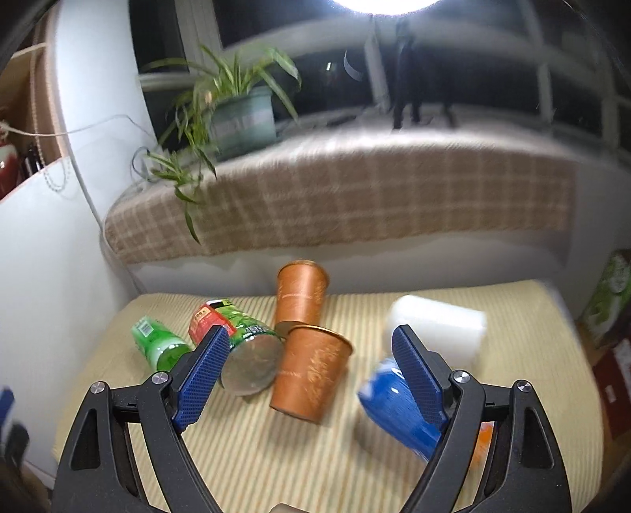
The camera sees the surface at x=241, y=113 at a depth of 14.0 in.
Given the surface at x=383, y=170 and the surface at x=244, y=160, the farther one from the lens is the surface at x=244, y=160.
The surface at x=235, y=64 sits 13.2 in from the camera.
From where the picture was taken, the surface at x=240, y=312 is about 10.1 in away.
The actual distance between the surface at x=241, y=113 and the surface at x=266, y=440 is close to 18.7 in.
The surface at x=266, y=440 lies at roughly 7.6 in from the camera.
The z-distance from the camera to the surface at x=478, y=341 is 6.4 in.
